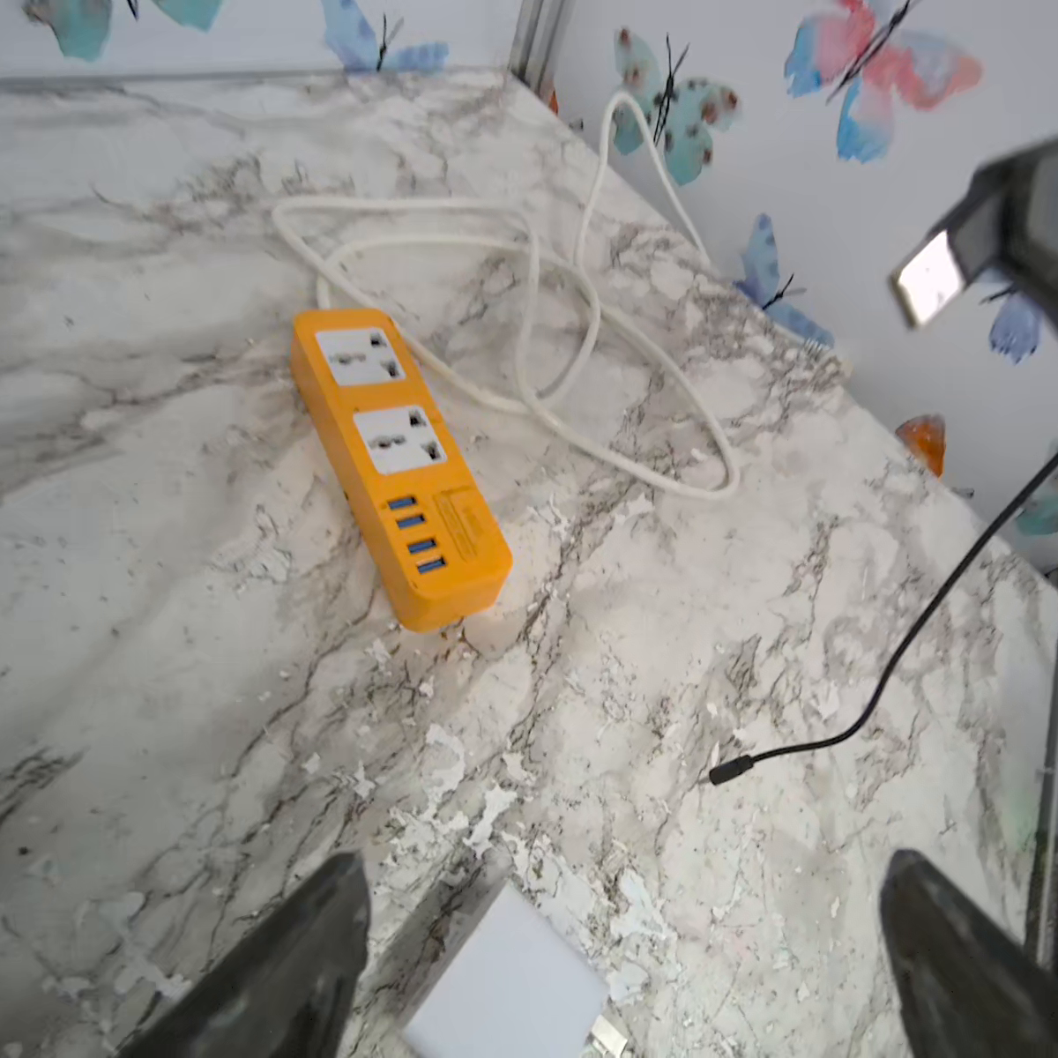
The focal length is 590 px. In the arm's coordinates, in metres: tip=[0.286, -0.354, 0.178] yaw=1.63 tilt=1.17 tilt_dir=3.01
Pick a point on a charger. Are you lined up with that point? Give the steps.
Charger: at (512, 980)
Going straight down, the gripper lands at: (427, 960)
Gap right in the picture: about 0.024 m
Gap up in the picture: about -0.006 m
Picture right, in the arm's axes = (cos(yaw), sin(yaw)) = (cos(1.63), sin(1.63)) = (-0.059, 0.998)
Picture up, in the arm's axes = (-sin(yaw), cos(yaw)) = (-0.998, -0.059)
Move = gap right * picture right + gap up * picture up = 0.024 * (-0.059, 0.998) + (-0.006) * (-0.998, -0.059) = (0.005, 0.024) m
Target = tip + move = (0.286, -0.354) + (0.005, 0.024) = (0.291, -0.330) m
Distance to move = sqrt(0.005^2 + 0.024^2) = 0.025 m
Lined up (within 0.02 m)? 0.025 >= 0.02, so no
